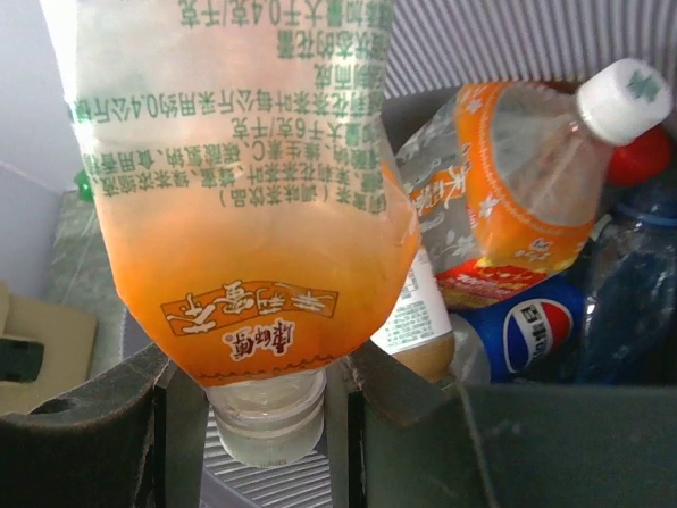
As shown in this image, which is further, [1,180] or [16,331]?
[1,180]

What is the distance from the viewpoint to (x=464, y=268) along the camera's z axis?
0.829ft

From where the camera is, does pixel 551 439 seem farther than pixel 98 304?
No

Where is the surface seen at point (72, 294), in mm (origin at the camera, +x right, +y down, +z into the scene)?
(-435, 67, 765)

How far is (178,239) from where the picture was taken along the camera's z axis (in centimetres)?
6.4

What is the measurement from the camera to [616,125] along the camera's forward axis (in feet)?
0.671

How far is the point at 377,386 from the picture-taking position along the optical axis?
84mm

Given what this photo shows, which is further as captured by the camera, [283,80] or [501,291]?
[501,291]

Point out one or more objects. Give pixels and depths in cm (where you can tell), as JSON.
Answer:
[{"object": "white cap", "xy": [625, 101], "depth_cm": 20.0}, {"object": "blue Pepsi-labelled bottle", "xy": [517, 327]}]

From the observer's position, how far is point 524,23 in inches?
8.85

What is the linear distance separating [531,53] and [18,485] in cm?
25.1

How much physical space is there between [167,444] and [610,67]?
8.35 inches

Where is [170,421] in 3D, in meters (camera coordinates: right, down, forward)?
(-0.030, 0.030, 0.085)

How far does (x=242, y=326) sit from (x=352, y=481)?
0.115ft

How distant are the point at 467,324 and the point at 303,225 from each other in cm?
22.8

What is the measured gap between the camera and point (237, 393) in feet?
0.304

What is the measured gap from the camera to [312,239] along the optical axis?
0.070 meters

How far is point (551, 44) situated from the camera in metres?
0.225
